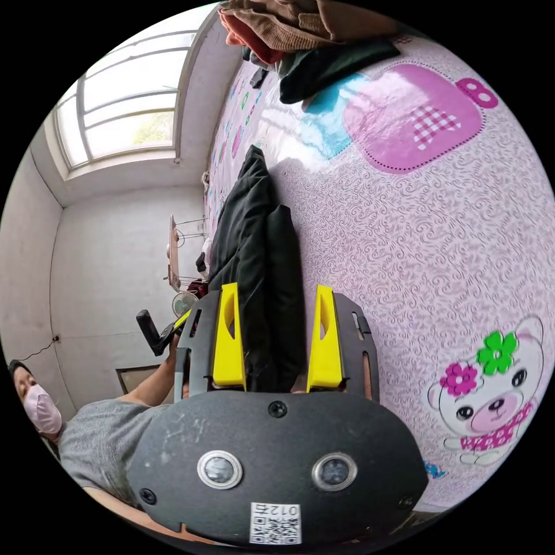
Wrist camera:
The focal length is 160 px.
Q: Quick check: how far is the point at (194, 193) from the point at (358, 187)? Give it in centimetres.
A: 457.0 cm or so.
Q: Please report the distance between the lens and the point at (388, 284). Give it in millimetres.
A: The point at (388, 284) sits about 211 mm away.
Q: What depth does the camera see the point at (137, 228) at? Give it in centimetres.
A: I'd say 276.0 cm.
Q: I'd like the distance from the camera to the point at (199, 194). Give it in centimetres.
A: 356.5 cm.
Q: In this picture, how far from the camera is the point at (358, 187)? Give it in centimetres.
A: 23.1 cm from the camera.
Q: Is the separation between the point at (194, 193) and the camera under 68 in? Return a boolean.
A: False
